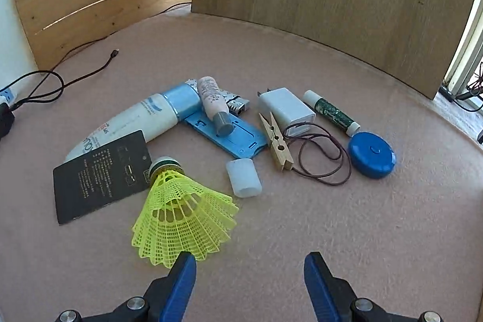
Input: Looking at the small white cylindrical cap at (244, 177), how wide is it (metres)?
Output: 0.021 m
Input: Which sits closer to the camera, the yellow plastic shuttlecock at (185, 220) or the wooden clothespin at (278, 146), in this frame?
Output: the yellow plastic shuttlecock
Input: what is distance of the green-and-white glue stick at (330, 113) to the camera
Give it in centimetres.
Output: 23.0 cm
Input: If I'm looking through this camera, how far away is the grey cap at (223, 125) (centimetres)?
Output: 19.7 cm
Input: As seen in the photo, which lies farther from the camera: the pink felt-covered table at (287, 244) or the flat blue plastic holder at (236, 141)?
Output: the flat blue plastic holder
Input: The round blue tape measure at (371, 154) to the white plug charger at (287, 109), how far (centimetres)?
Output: 8.8 cm
